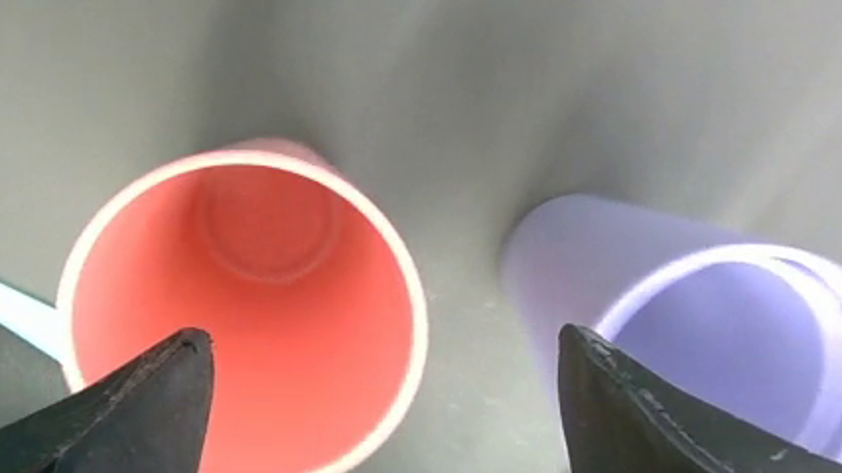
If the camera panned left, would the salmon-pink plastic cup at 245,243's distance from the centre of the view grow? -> no
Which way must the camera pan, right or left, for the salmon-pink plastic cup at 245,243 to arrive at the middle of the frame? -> left
